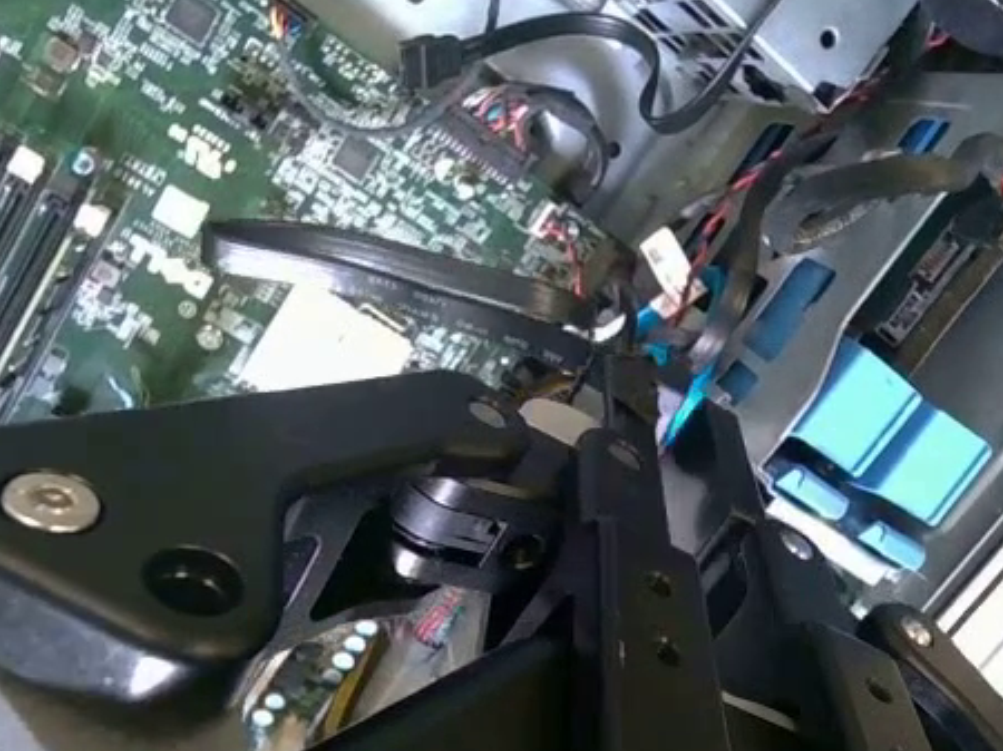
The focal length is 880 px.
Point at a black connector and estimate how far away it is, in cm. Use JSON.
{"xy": [431, 61], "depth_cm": 25.4}
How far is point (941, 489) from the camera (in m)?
0.229
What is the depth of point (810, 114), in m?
0.260
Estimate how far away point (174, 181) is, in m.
0.274
